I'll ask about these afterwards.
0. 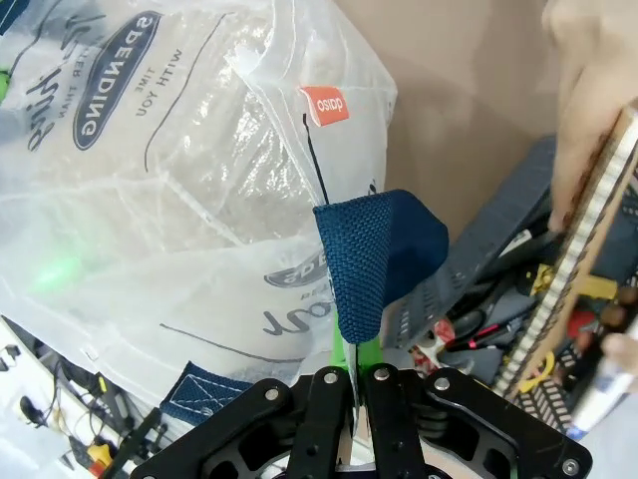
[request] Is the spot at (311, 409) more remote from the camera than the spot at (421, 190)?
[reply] no
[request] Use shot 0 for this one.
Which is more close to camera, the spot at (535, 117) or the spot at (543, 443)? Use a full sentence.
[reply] Of the spot at (535, 117) and the spot at (543, 443), the shallower in depth is the spot at (543, 443).
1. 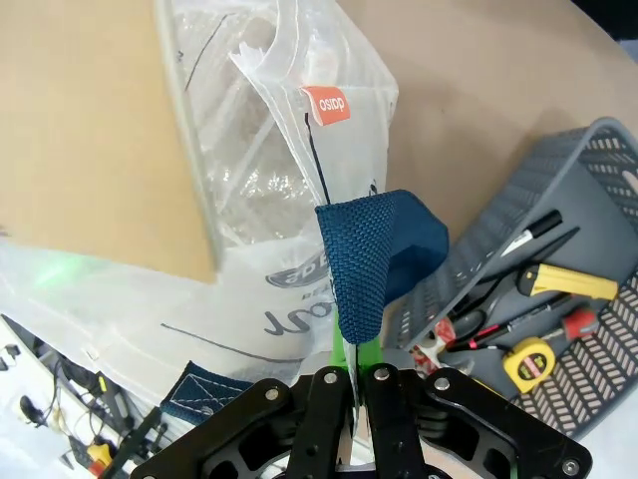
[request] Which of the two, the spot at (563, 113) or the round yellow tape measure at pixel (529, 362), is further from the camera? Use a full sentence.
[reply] Between the spot at (563, 113) and the round yellow tape measure at pixel (529, 362), the more distant from the lens is the round yellow tape measure at pixel (529, 362).
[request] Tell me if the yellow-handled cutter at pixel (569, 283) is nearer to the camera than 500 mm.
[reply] yes
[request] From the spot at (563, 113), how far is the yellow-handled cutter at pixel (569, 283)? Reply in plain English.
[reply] Straight-line distance, the spot at (563, 113) to the yellow-handled cutter at pixel (569, 283): 174 mm.
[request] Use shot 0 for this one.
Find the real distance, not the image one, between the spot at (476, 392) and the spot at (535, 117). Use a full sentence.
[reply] The distance of the spot at (476, 392) from the spot at (535, 117) is about 326 mm.
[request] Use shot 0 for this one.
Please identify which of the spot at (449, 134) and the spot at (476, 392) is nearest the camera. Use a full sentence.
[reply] Of the spot at (449, 134) and the spot at (476, 392), the lower depth value goes to the spot at (476, 392).
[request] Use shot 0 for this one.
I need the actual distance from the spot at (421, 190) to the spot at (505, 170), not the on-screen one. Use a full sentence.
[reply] The distance separating the spot at (421, 190) and the spot at (505, 170) is roughly 89 mm.
